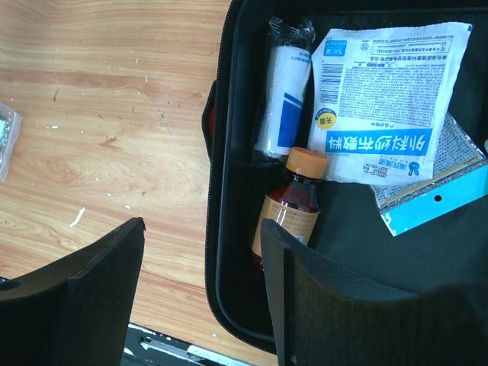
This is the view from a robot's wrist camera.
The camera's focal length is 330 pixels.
A gripper closing on the white printed packet seen at (386, 69) needs an opening of about 9 centimetres.
The straight-line distance between the brown bottle seen at (290, 206) and the white printed packet seen at (386, 69) is 11 centimetres.
